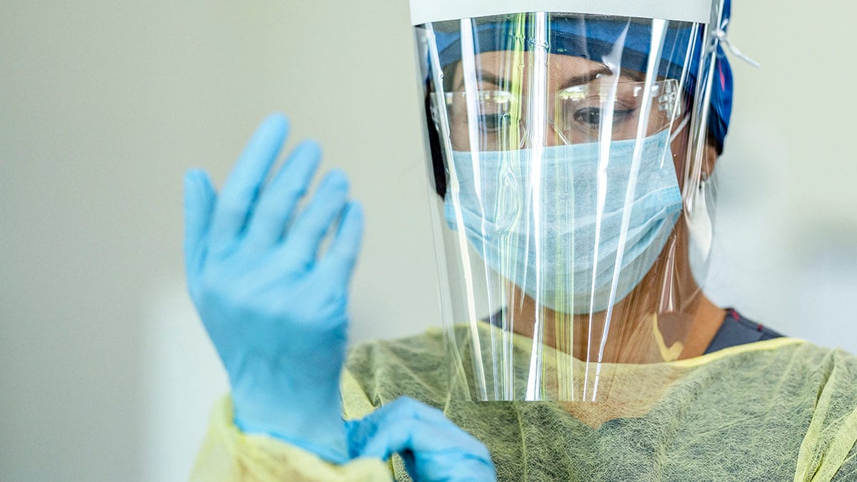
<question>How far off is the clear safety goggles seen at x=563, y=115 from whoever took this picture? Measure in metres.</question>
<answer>0.843 metres</answer>
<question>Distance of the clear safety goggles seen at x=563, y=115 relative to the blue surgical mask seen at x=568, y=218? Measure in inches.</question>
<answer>2.6 inches</answer>
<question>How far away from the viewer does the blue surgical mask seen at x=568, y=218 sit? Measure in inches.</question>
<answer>32.9 inches</answer>
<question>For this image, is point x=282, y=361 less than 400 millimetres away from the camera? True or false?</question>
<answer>False</answer>
